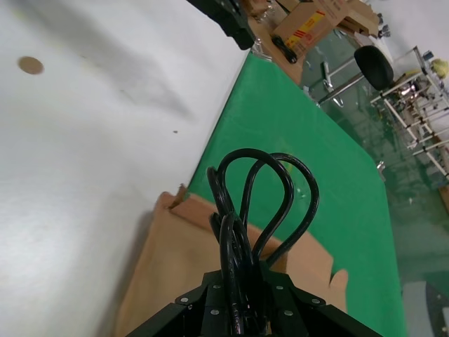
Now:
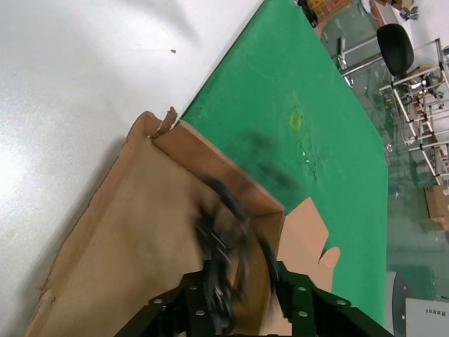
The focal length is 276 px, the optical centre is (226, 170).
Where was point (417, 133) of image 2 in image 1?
[418, 136]
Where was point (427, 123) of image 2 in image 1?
[425, 125]
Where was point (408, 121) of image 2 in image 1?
[406, 126]
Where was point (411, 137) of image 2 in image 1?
[412, 141]
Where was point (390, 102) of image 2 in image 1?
[384, 111]
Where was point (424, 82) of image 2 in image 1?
[413, 87]
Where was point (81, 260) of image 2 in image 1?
[130, 315]
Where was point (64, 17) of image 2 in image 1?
[93, 129]
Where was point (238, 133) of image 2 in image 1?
[237, 186]
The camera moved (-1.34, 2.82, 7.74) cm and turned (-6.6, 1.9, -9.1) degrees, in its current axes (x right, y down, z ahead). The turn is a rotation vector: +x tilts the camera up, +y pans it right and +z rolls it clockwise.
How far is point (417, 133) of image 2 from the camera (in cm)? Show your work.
In image 1: (418, 136)
Lens distortion: small
With the camera's turn undone = (418, 136) rotated by (6.6, -1.9, 9.1) degrees = (413, 135)
Shift in x = 413 - 417 = -4 px, too small to triangulate
Depth: about 407.2 cm
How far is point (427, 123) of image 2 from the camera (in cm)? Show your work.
In image 1: (425, 125)
Lens distortion: small
With the camera's turn undone = (425, 125) rotated by (6.6, -1.9, 9.1) degrees = (422, 125)
Shift in x = 422 - 427 = -5 px, too small to triangulate
Depth: about 400.2 cm
